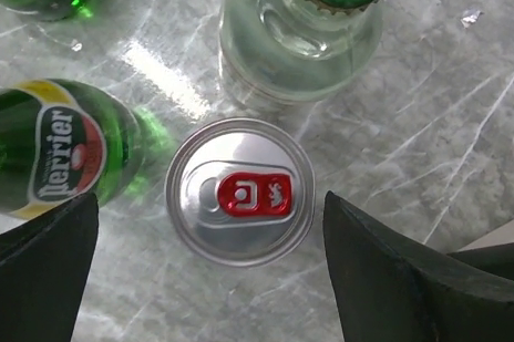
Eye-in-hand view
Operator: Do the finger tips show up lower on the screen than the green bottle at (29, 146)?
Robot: yep
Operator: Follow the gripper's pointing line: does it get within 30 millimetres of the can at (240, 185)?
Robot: yep
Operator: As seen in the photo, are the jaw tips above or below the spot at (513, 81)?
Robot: below
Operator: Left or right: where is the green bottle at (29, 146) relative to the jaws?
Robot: left
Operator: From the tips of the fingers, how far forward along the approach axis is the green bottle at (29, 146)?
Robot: 0.006 metres
